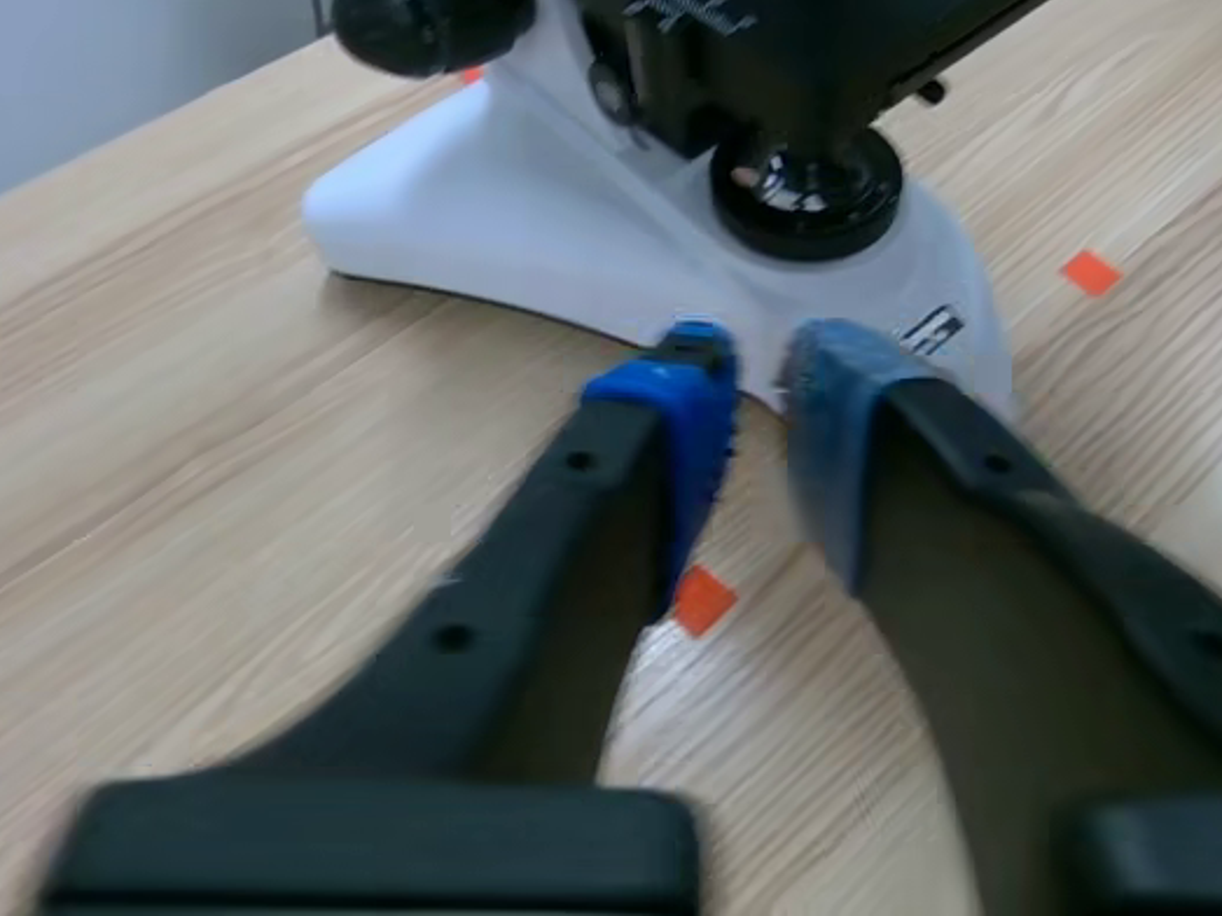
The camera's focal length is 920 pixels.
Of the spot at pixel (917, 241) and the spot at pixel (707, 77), the spot at pixel (707, 77) is higher.
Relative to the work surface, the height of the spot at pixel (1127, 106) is 0.0 centimeters.
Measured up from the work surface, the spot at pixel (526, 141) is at 6.6 centimeters.
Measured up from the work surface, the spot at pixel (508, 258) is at 4.5 centimeters.
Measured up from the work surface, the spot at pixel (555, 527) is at 22.3 centimeters.
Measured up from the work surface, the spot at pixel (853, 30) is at 18.5 centimeters.
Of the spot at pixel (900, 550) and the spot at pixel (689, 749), the spot at pixel (900, 550) is higher.
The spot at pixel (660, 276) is 5.6 centimeters above the work surface.
